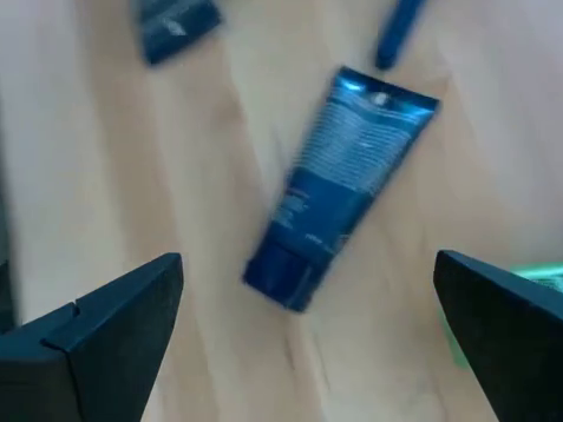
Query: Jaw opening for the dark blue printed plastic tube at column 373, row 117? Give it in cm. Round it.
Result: 3 centimetres
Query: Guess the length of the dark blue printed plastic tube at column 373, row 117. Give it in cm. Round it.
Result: 10 centimetres
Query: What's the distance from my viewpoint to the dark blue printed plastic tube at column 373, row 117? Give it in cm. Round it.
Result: 15 centimetres
